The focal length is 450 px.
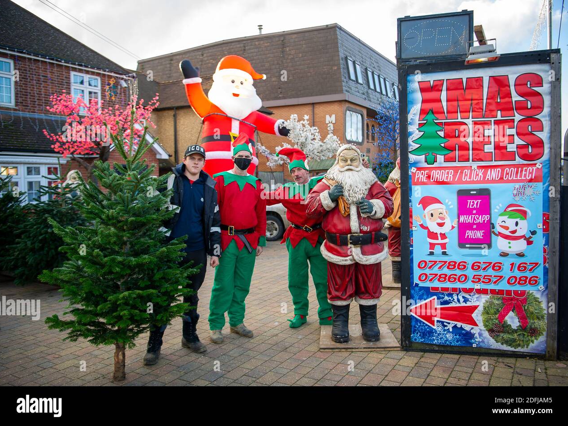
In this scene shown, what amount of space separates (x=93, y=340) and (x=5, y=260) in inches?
194

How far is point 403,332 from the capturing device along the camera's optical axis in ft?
14.9

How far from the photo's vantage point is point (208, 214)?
15.3 ft

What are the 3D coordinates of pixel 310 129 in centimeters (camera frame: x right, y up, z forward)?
(122, 385, 2051)

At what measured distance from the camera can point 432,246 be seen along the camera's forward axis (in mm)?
4452

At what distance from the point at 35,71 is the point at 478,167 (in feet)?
44.1

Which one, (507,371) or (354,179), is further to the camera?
(354,179)

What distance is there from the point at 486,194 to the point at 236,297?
2.89m

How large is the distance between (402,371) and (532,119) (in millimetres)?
2642

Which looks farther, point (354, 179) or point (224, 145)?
point (224, 145)

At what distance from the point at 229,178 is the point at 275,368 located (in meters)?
2.14

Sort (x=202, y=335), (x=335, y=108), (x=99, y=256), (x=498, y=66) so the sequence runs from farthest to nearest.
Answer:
(x=335, y=108)
(x=202, y=335)
(x=498, y=66)
(x=99, y=256)

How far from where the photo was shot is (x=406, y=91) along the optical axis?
440 cm

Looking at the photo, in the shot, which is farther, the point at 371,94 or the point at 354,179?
the point at 371,94

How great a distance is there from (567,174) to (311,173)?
1027 centimetres

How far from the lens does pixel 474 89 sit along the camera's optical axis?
14.1ft

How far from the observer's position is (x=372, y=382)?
3870 millimetres

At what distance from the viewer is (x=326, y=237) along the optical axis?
4894mm

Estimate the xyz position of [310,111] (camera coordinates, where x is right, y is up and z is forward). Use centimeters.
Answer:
(136, 527, 2323)

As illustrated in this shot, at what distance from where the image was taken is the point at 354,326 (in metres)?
5.29

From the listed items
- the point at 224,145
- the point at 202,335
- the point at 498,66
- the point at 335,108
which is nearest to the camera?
the point at 498,66

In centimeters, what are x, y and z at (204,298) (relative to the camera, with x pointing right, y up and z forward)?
(-123, -132, 690)

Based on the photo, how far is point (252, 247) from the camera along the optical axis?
5.15 meters
